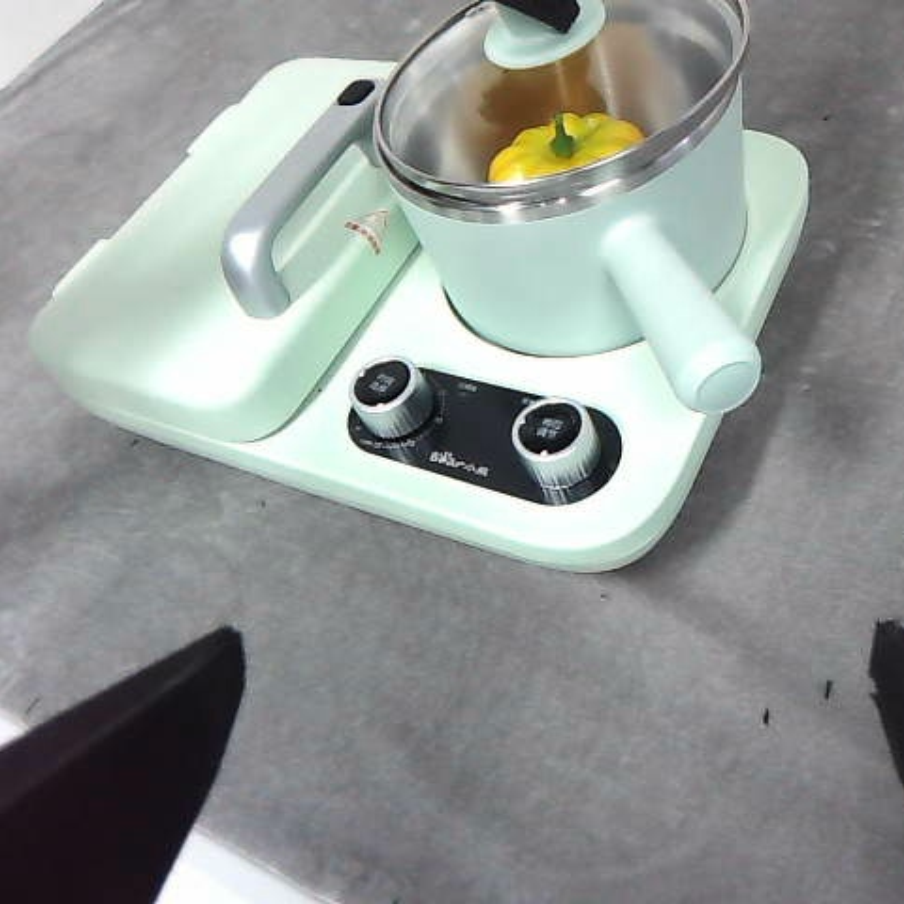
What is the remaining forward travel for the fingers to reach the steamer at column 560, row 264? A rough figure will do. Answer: Approx. 0.24 m.
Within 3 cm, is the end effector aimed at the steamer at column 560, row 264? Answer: Yes.
